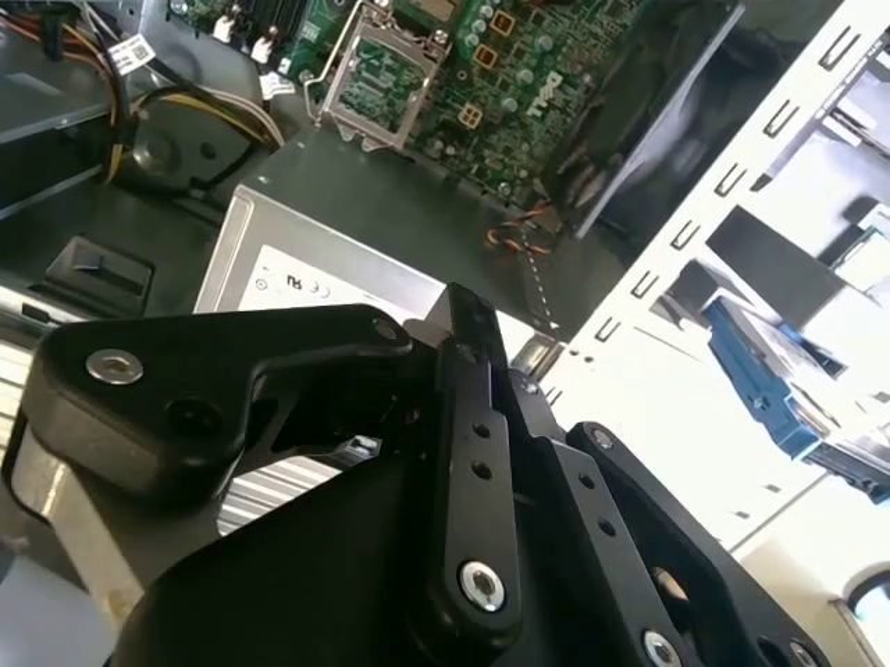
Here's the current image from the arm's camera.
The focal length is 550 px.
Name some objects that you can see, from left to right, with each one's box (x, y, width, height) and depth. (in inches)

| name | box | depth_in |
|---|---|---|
| green motherboard | [171, 0, 481, 208] | 12.2 |
| silver metal power supply | [196, 129, 339, 227] | 8.3 |
| orange black cable | [487, 203, 65, 53] | 11.7 |

